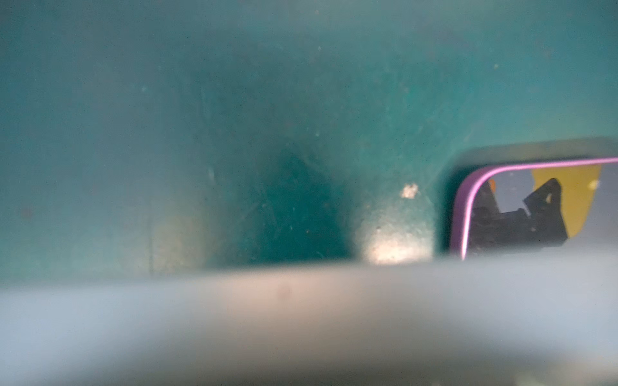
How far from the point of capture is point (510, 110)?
7.4 centimetres

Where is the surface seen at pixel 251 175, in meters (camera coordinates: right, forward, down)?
(-0.020, 0.078, -0.009)

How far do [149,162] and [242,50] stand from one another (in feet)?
0.157

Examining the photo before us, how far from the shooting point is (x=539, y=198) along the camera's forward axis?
0.259 feet

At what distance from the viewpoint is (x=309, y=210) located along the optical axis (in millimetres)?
81

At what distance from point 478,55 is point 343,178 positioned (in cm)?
5.7

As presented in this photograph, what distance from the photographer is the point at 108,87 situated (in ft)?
0.232

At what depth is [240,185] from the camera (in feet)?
0.258

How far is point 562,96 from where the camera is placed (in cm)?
7.4

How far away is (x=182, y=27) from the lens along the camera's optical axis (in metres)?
0.068

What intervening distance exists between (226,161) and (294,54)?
0.133ft

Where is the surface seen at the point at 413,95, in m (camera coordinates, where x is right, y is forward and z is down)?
(0.036, 0.073, -0.034)

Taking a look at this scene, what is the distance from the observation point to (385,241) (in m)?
0.084

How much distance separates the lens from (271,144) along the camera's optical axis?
7.6 cm

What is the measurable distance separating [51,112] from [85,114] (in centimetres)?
1.1

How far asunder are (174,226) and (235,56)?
0.060 m

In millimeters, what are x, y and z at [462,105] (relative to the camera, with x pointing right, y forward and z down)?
(54, 74, -32)

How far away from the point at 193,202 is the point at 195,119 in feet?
0.090
